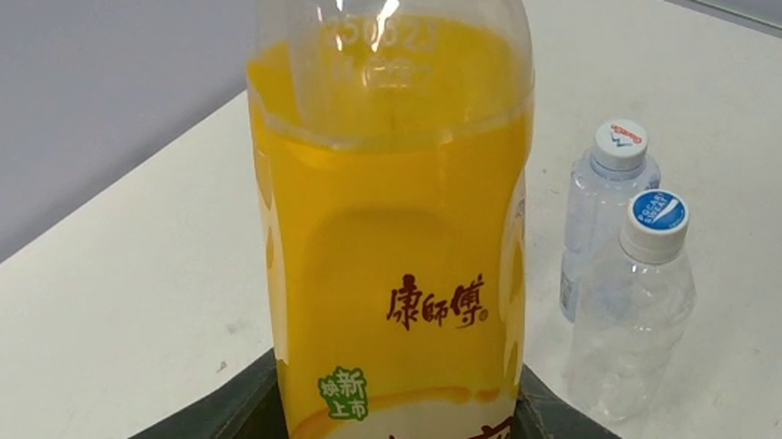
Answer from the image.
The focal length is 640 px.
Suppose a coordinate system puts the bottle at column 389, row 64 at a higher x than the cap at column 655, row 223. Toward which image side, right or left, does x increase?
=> left
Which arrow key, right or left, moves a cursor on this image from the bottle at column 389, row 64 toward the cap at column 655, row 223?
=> right
